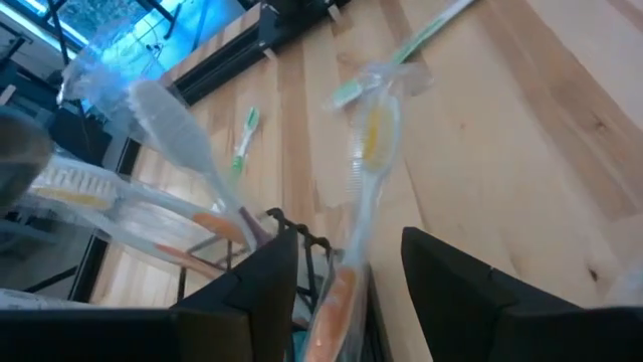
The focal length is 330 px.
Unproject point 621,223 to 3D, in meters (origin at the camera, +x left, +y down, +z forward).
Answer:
(-0.156, 0.021, 0.169)

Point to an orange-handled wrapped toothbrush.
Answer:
[351,250]

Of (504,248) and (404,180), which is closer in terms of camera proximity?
(504,248)

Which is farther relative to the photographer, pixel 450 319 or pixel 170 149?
pixel 170 149

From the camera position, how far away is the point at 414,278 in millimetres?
94

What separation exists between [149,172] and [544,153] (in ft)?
1.689

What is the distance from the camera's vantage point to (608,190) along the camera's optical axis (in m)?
0.178

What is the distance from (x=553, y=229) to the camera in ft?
0.604

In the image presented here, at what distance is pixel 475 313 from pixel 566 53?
9.71 inches

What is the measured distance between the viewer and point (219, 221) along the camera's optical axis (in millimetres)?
160

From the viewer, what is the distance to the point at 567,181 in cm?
19.2

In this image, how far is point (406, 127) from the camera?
276 millimetres

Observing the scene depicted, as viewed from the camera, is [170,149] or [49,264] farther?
[49,264]

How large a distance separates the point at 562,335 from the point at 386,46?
0.340m

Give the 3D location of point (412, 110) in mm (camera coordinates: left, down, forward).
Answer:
(-77, -64, 281)

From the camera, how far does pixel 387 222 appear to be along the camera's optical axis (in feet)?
0.799

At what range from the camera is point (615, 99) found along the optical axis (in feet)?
0.649

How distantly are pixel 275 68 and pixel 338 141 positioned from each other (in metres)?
0.194
